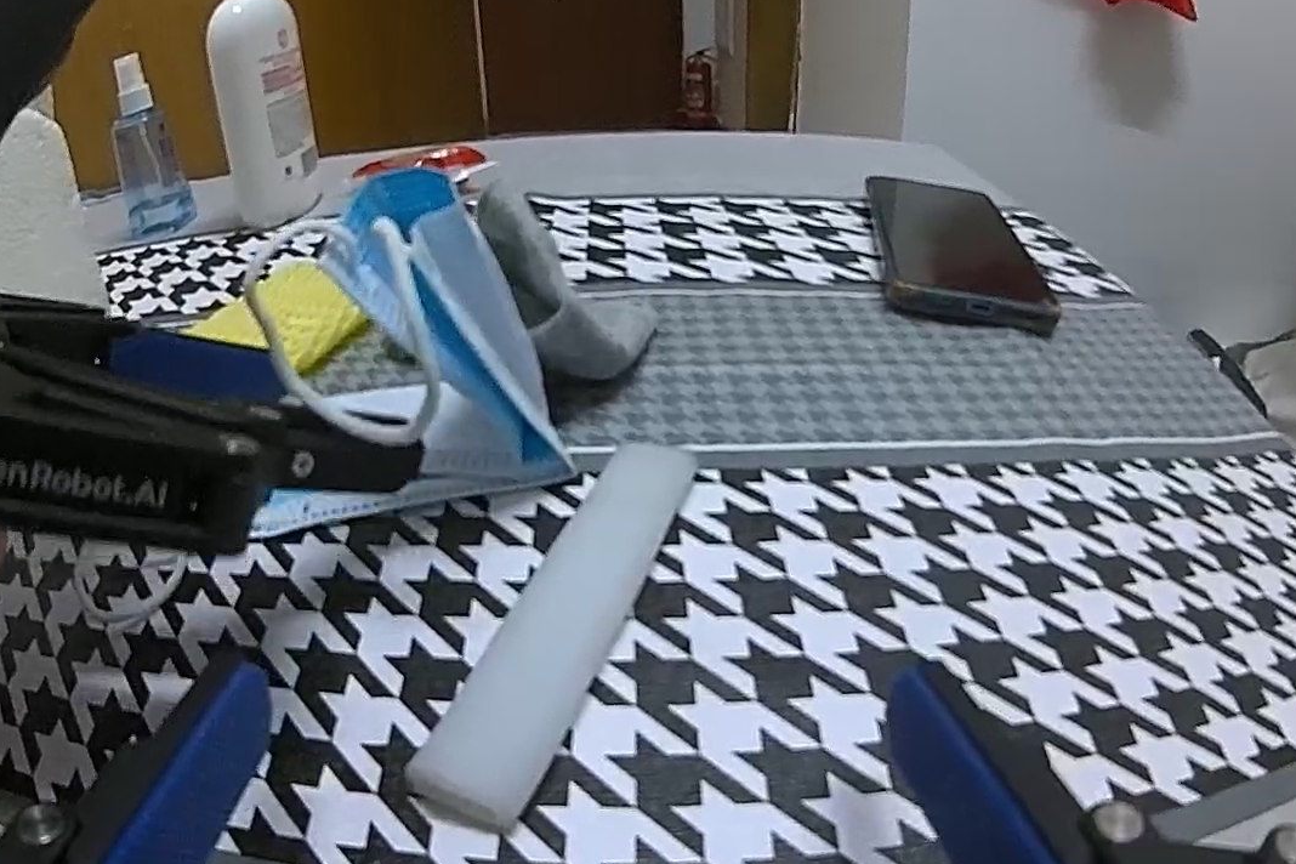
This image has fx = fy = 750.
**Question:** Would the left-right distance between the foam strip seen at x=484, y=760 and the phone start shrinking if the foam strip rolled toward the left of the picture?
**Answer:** no

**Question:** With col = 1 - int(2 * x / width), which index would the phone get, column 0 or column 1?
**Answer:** column 0

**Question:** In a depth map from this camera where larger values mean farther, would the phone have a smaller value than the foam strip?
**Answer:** no

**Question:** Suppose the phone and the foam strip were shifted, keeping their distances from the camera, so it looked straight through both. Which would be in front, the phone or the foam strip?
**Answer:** the foam strip

